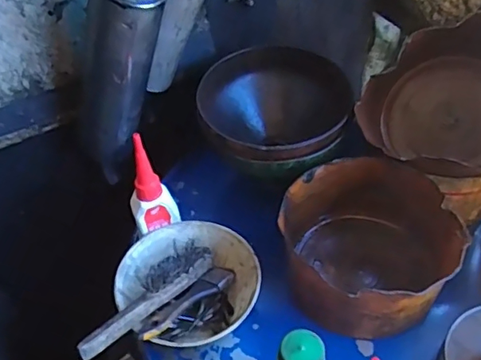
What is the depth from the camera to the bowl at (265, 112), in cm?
68.6
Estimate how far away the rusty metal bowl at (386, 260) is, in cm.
60.1
